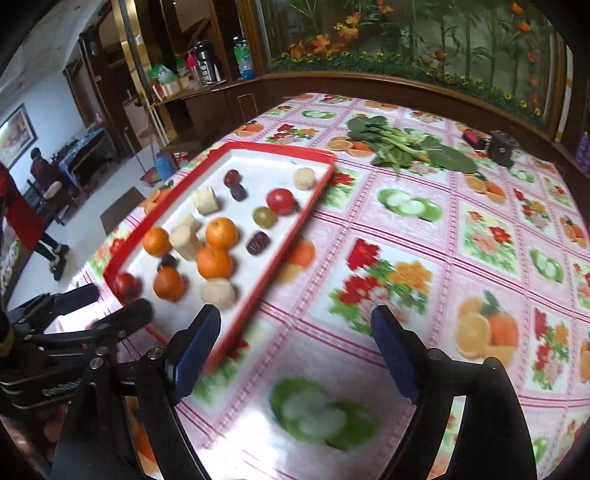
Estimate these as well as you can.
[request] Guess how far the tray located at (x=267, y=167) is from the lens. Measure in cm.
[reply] Looks like 33.4 centimetres.
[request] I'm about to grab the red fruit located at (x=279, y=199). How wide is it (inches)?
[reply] Looks like 1.3 inches.
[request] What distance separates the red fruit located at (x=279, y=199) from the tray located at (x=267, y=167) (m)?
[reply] Estimated: 0.115 metres.
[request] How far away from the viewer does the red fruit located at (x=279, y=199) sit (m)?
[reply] It's 0.246 metres away.
